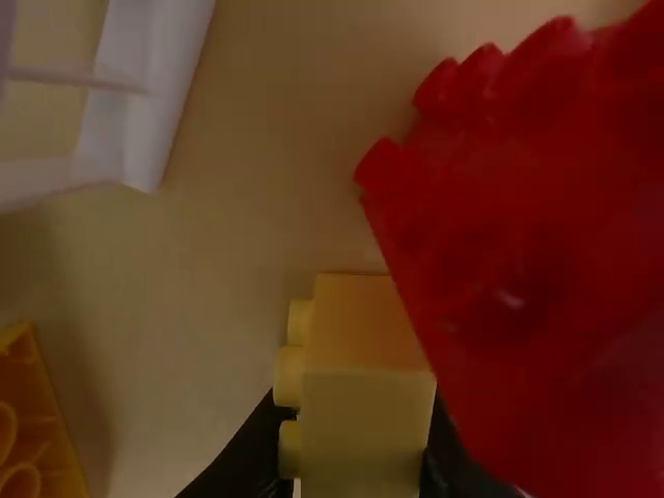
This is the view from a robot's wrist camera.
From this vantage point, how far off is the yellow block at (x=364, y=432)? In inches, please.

~2.3 in

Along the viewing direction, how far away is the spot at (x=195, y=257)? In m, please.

~0.083 m

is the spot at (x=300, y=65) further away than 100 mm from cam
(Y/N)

N

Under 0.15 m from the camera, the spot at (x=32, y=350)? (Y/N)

Y

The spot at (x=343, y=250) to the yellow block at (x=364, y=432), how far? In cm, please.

~3.7 cm

